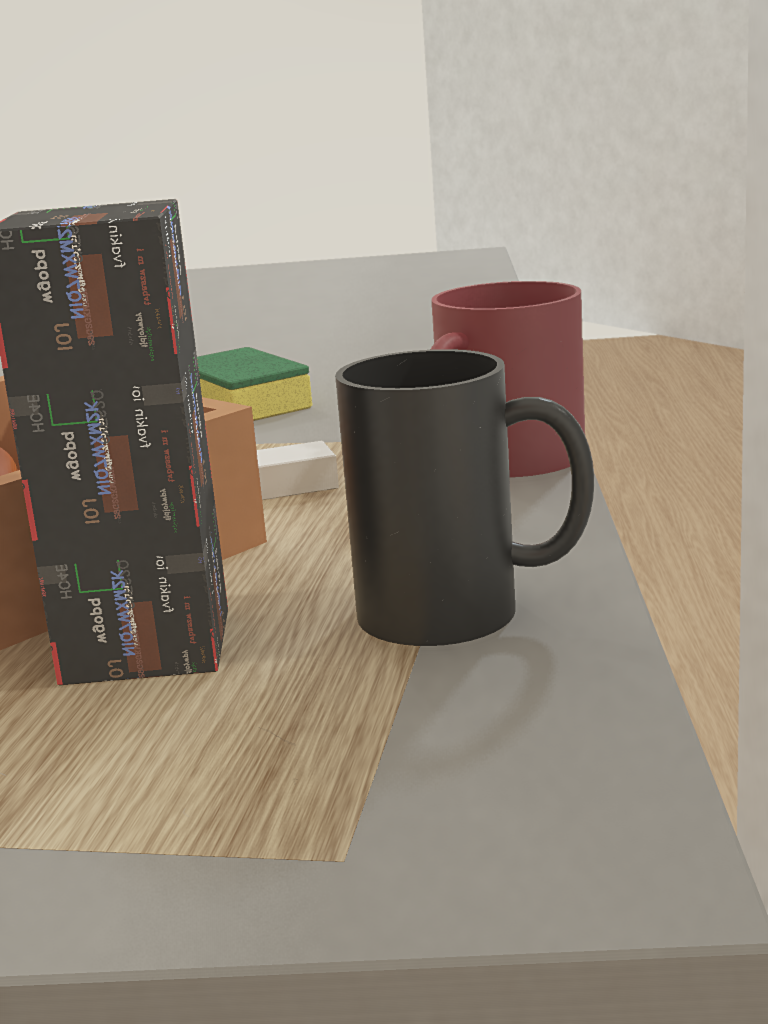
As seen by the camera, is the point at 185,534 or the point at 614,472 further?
the point at 614,472

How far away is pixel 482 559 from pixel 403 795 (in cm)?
13.6

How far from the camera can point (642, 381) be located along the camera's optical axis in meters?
4.508

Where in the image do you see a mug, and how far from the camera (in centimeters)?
[442,493], 55.0 centimeters

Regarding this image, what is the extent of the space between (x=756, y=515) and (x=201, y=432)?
1235 millimetres

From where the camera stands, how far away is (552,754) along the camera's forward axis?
1.574 ft

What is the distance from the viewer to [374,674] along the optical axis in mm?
551

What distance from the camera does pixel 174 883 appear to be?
42.2 cm

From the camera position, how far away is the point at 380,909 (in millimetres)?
401

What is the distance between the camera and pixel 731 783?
2.096 metres

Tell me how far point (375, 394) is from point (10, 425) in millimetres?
339

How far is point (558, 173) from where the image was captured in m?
5.417

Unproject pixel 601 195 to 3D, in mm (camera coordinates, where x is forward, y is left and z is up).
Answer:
(5244, -859, 1250)

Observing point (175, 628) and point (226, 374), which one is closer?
point (175, 628)

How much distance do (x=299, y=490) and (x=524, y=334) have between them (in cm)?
15.9

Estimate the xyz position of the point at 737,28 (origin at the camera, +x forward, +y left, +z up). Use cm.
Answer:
(450.8, -120.0, 164.1)

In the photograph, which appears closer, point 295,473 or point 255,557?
point 255,557

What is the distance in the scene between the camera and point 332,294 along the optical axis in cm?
141.9
